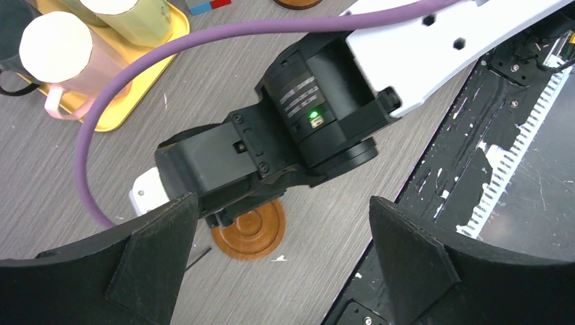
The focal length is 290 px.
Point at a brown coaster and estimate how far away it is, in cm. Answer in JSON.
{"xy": [248, 240], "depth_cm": 42.4}
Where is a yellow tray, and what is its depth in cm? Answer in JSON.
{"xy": [121, 107], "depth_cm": 43.8}
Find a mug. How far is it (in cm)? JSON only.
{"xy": [70, 59], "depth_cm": 33.0}
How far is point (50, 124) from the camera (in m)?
0.440
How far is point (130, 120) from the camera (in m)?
0.442
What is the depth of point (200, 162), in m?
0.176
